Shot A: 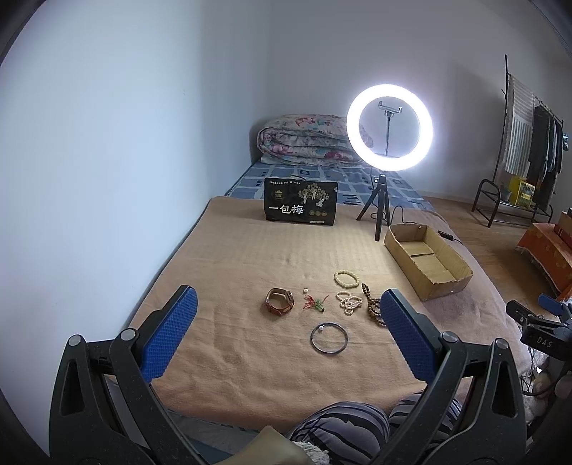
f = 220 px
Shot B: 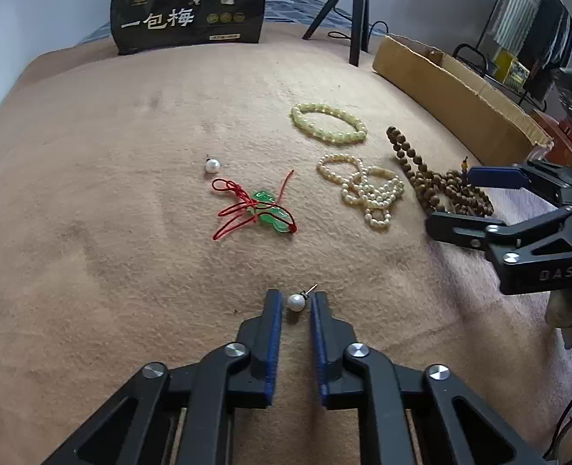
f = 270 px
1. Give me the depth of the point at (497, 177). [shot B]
171 millimetres
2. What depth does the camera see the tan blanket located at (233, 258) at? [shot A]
567 millimetres
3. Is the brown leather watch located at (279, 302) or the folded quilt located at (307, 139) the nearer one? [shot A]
The brown leather watch
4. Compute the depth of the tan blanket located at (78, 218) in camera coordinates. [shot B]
126 millimetres
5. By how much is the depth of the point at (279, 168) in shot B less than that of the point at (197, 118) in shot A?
452 millimetres
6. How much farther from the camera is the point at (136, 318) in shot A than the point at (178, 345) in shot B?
262 millimetres
